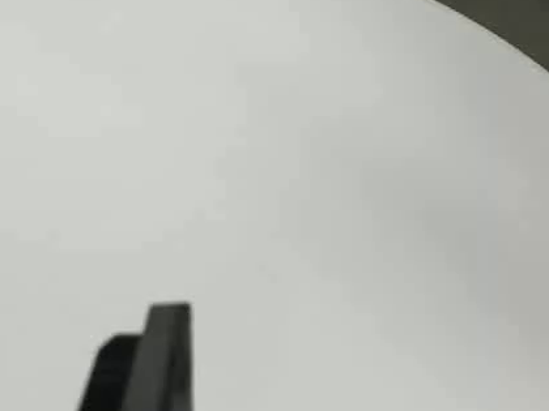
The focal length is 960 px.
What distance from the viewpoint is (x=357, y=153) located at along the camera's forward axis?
1.910 ft

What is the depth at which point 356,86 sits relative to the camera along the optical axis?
569 mm

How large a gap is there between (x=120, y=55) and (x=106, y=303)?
15.9cm

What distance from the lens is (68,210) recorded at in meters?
0.590

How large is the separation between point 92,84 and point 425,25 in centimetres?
19.7

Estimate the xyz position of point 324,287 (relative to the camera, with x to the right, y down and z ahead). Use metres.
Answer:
(0.032, 0.053, 0.611)

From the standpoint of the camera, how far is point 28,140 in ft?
1.886

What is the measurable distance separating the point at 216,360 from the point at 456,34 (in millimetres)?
256

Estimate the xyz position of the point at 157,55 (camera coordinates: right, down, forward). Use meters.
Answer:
(-0.068, -0.087, 0.560)

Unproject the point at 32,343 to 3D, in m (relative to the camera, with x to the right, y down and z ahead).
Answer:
(-0.157, 0.090, 0.618)

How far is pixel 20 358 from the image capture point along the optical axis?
0.622 meters

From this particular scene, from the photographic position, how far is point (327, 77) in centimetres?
56.7

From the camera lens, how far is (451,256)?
0.606 meters

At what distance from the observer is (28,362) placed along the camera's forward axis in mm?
622

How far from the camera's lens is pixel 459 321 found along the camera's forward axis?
24.39 inches
